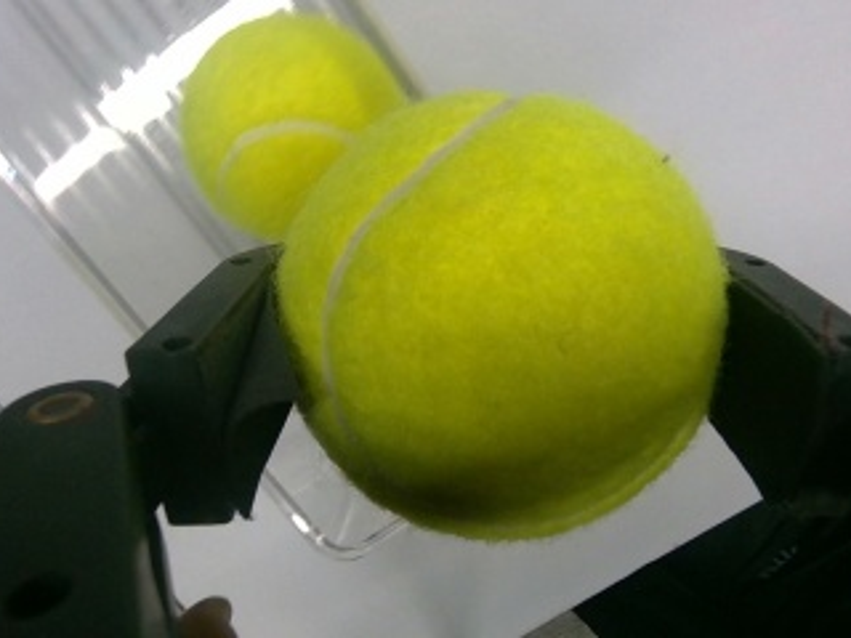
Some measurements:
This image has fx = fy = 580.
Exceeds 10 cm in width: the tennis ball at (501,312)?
nope
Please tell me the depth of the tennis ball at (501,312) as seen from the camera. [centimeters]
7.6 cm
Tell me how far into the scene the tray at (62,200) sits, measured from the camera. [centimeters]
21.2 cm
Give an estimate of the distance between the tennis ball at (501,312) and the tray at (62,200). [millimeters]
210 mm
